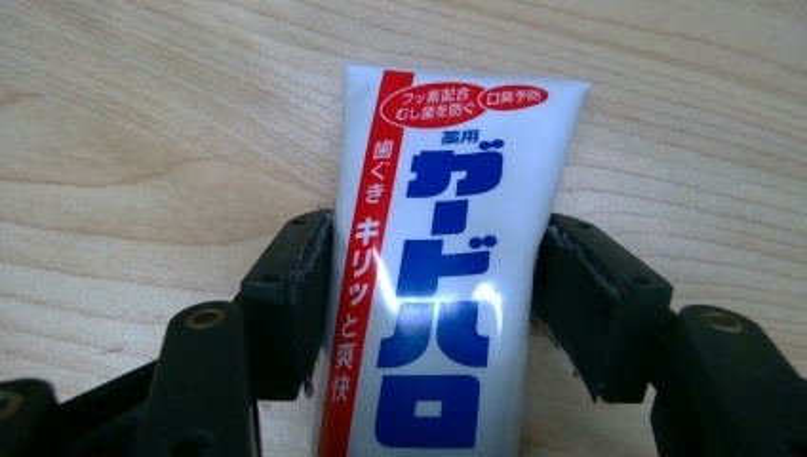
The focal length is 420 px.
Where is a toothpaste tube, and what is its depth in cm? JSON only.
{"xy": [448, 258], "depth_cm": 8.1}
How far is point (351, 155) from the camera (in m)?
0.095
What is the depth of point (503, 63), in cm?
11.8
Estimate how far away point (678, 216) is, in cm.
11.2
